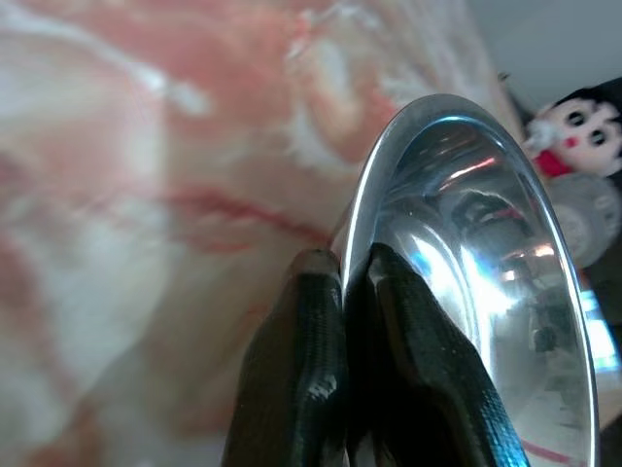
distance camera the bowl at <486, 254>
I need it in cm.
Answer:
Approx. 19.1 centimeters
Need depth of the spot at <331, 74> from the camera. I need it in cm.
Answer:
Approx. 23.4 centimeters
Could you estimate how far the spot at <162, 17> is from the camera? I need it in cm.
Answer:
Approx. 16.0 centimeters
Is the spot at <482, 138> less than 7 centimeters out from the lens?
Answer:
No
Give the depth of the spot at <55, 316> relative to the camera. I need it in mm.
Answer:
Approx. 93 millimeters
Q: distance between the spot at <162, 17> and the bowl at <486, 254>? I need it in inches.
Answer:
Approx. 7.0 inches
